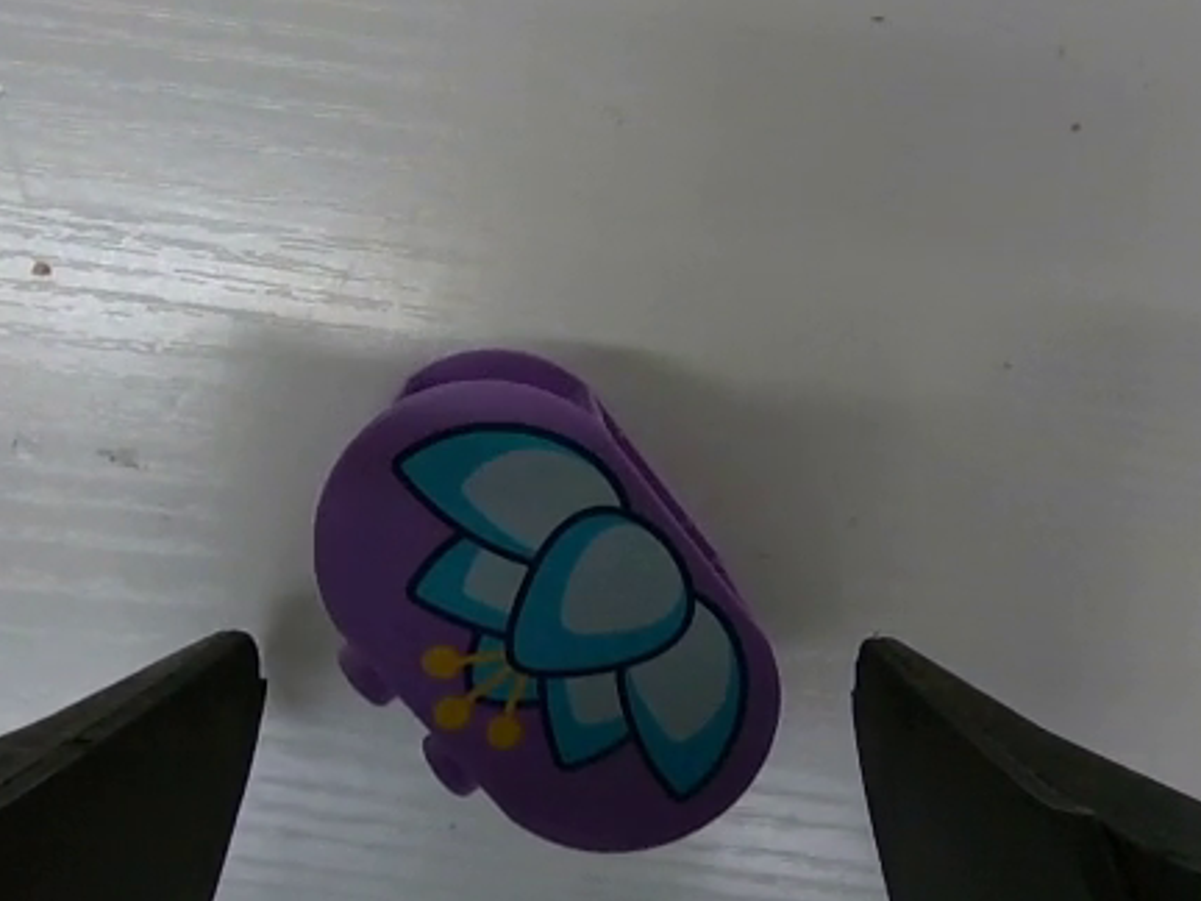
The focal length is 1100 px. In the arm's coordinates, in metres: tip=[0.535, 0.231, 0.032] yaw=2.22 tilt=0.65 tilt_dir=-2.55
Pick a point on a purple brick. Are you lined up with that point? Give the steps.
Purple brick: pixel (549, 599)
Going straight down, the gripper lands at: (551, 660)
Gap right in the image ≈ -0.001 m
Gap up in the image ≈ 0.016 m
Image right, in the arm's axes = (cos(yaw), sin(yaw)) = (cos(2.22), sin(2.22)) = (-0.605, 0.797)
Image up, in the arm's axes = (-sin(yaw), cos(yaw)) = (-0.797, -0.605)
Move = gap right × image right + gap up × image up = -0.001 × (-0.605, 0.797) + 0.016 × (-0.797, -0.605) = (-0.012, -0.010) m
Target = tip + move = (0.535, 0.231) + (-0.012, -0.010) = (0.523, 0.221) m
Distance to move = √((-0.012)² + (-0.010)²) = 0.016 m
Lined up (within 0.02 m)? 0.016 < 0.02, so yes
